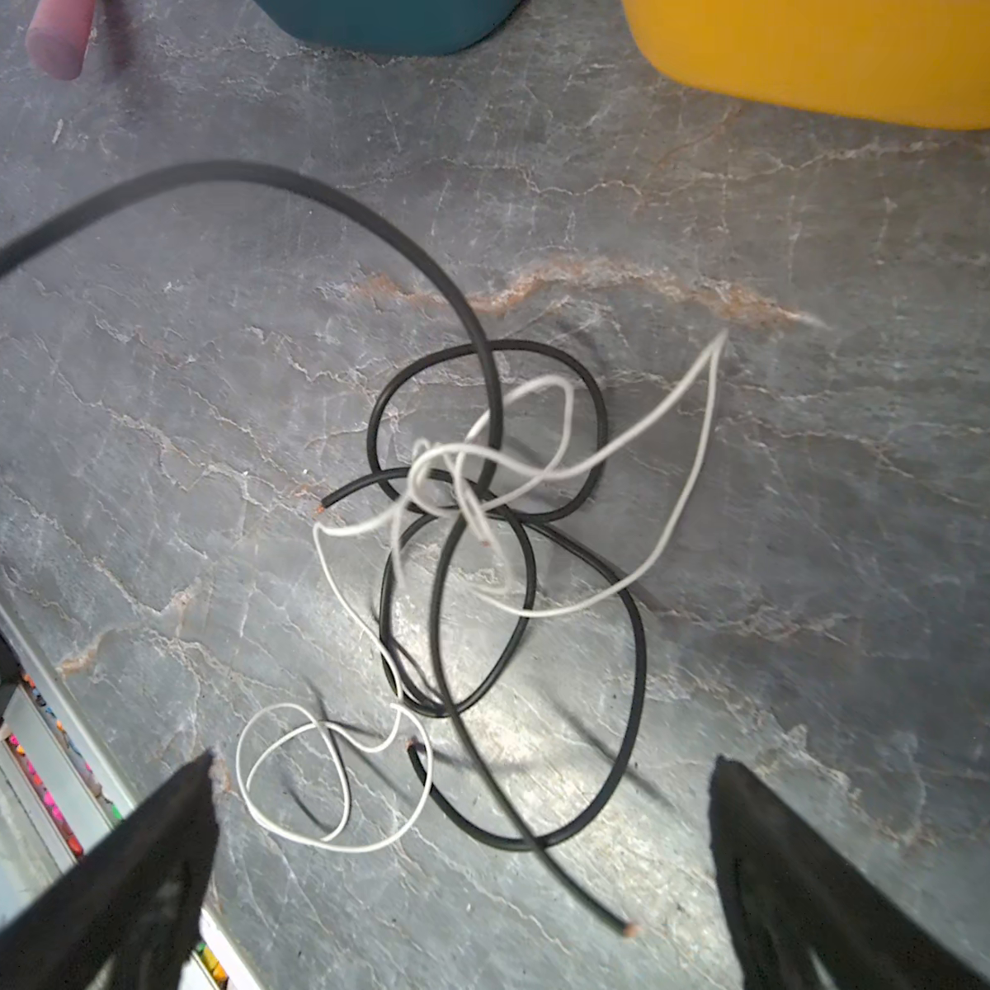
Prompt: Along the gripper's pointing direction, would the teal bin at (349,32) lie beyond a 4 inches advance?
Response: yes

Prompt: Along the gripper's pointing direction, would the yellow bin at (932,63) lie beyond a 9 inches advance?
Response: no

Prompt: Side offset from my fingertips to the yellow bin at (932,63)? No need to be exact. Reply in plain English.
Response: Close to 5 inches right.

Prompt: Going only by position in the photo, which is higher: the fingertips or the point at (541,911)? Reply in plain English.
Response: The fingertips are higher in the photo.

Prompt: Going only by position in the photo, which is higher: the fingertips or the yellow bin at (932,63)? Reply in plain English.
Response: The yellow bin at (932,63) is higher in the photo.

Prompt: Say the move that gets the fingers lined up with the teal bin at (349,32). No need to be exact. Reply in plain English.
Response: Go 2 inches left and 5 inches up.

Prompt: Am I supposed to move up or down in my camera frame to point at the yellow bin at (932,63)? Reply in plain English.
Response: Shift up.

